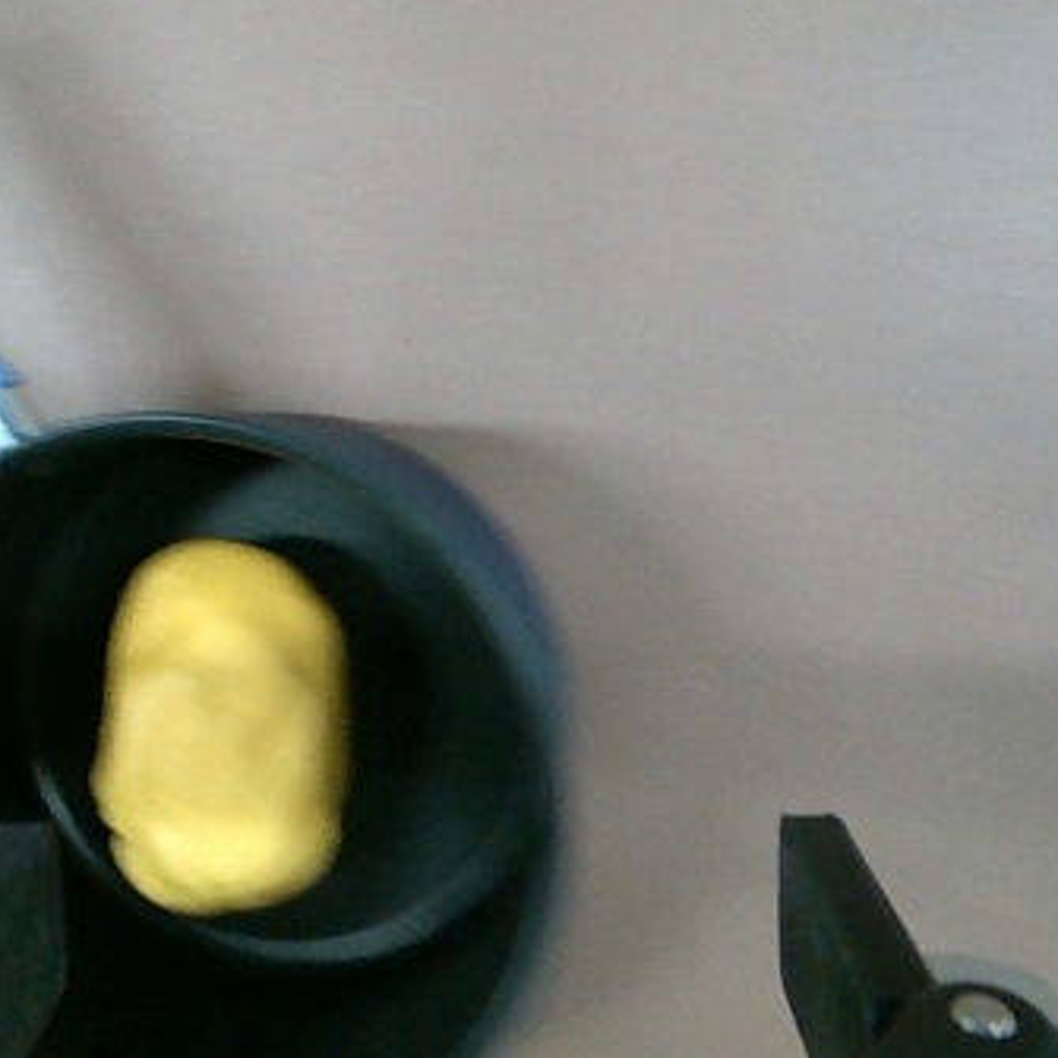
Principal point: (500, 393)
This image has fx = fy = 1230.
Operator: position of the lumpy yellow potato wrt camera, x right, y down, z forward, units inches?
Robot: (-2.5, 2.9, 11.0)
